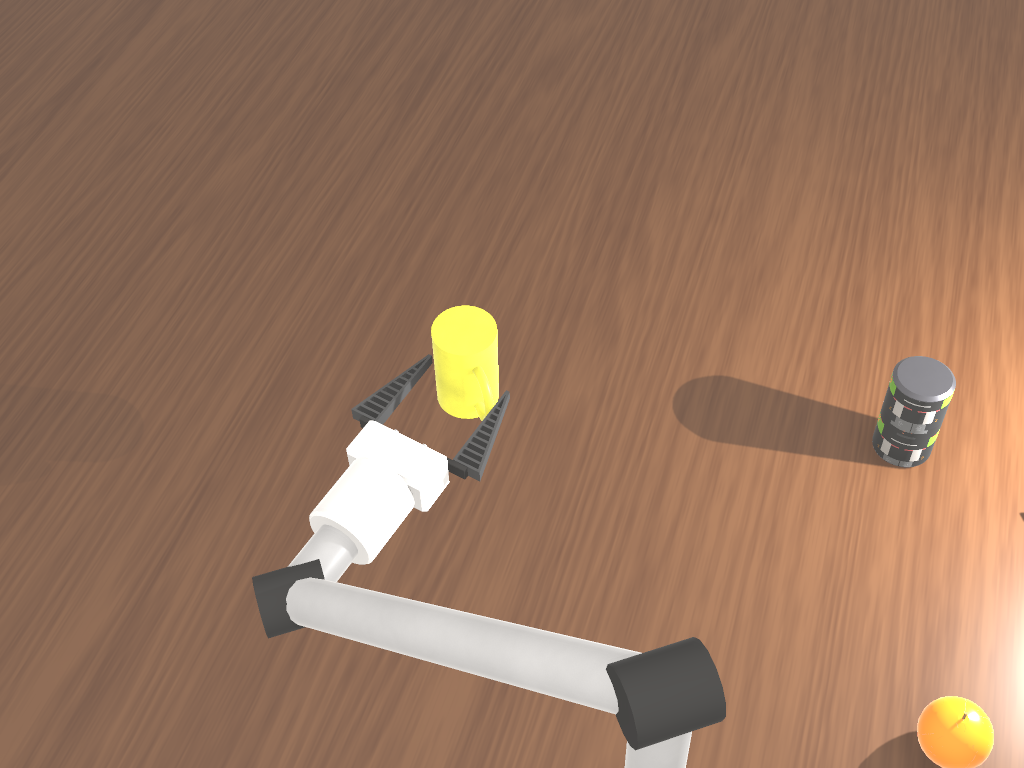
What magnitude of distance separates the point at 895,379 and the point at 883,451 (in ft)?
0.344

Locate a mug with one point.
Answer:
(466, 361)

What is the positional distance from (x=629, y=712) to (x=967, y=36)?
60.15 inches

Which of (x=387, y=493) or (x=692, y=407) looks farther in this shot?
(x=692, y=407)

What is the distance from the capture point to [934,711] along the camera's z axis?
111.3 centimetres

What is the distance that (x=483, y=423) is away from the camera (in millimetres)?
1209

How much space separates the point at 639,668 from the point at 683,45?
137.3 cm

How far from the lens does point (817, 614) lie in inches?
48.99

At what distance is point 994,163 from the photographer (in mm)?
1715

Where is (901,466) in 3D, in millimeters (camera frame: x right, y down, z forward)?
(440, 93, 1360)

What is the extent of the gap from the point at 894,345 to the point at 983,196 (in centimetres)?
33.1

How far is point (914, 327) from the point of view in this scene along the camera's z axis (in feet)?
4.948

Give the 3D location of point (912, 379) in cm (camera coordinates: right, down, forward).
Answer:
(42.9, -0.5, 129.1)

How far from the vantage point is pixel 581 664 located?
2.717 ft

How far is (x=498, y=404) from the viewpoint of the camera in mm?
1225

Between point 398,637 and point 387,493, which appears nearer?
point 398,637

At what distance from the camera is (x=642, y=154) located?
68.98 inches

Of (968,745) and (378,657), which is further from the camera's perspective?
(378,657)
